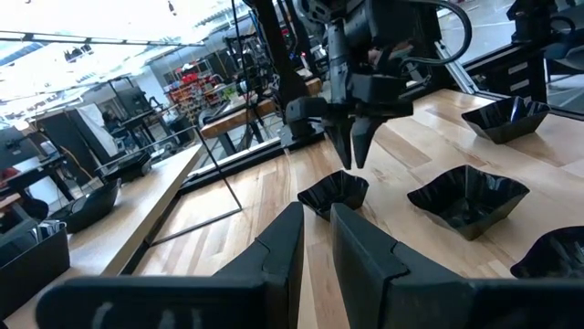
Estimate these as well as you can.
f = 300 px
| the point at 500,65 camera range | 87.1cm |
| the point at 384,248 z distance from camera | 7.1cm |
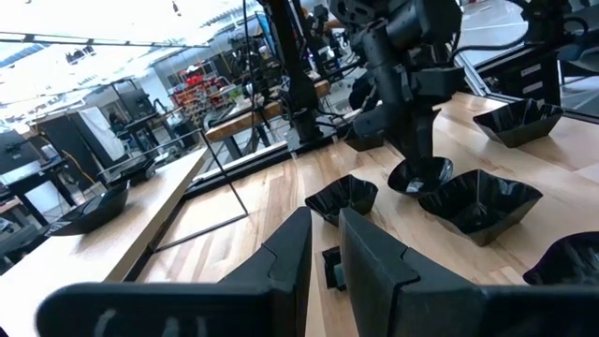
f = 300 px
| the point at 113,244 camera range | 28.1cm |
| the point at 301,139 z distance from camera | 76.3cm |
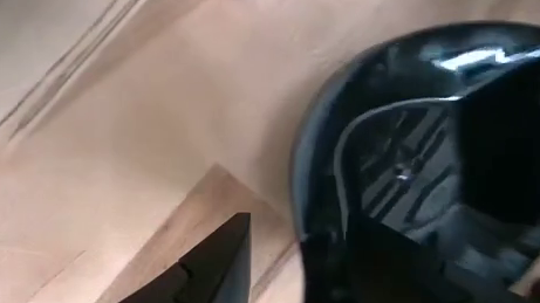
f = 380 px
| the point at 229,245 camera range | 8.2cm |
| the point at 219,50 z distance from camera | 11.4cm |
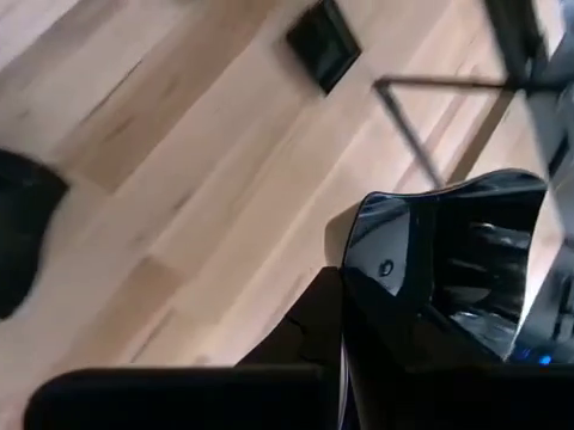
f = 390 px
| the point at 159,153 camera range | 27.5cm |
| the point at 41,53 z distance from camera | 22.6cm |
